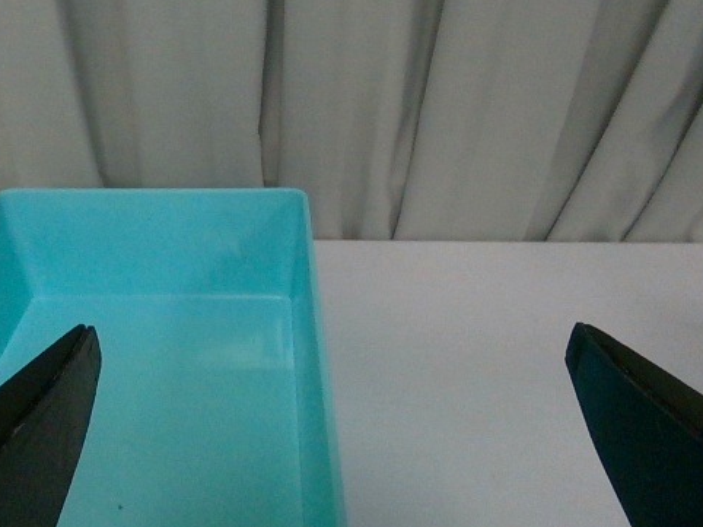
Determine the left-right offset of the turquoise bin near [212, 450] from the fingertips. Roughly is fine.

That's 5 centimetres to the left.

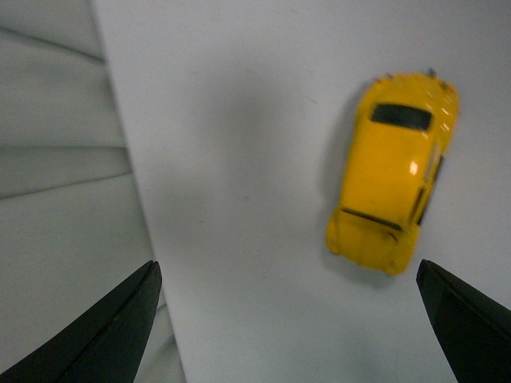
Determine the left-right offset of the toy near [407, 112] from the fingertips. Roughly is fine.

That's 6 centimetres to the right.

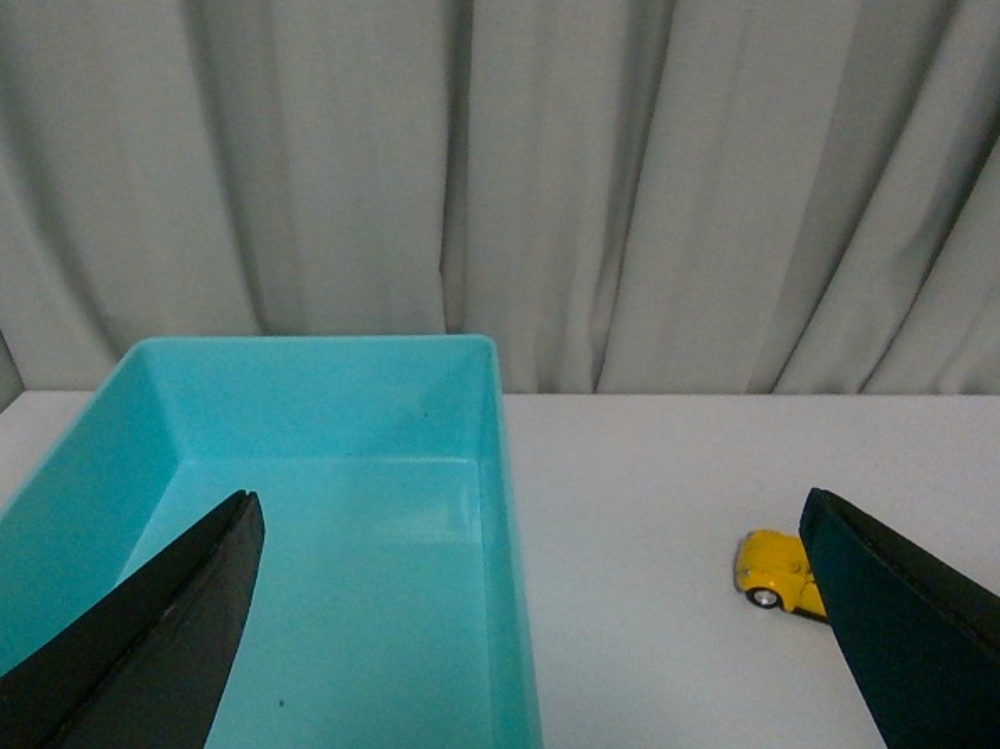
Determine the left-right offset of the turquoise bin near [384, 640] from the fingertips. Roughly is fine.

That's 5 centimetres to the left.

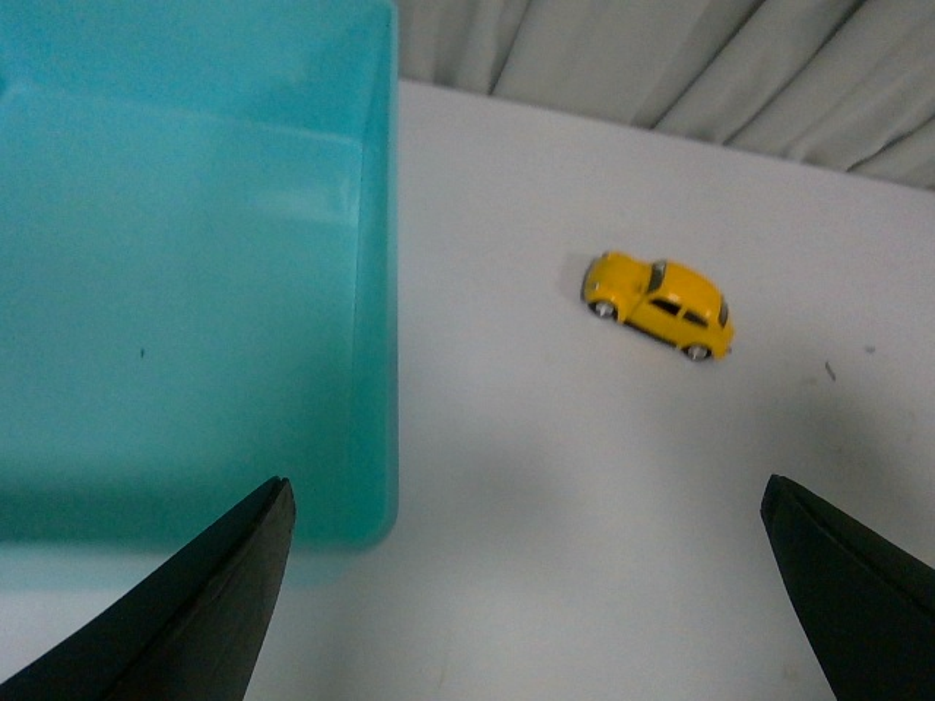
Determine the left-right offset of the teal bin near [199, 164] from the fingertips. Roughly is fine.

That's 18 centimetres to the left.

